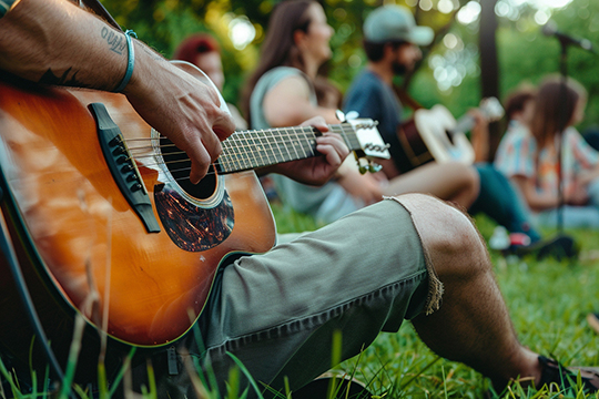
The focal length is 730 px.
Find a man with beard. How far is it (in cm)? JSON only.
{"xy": [386, 109], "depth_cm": 285.5}
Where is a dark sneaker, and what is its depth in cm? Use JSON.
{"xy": [550, 248], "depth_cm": 283.5}
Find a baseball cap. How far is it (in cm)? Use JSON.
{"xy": [395, 27], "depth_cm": 299.2}
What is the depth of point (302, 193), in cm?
275.2
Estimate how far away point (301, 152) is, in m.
1.75
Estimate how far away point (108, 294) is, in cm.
137.8
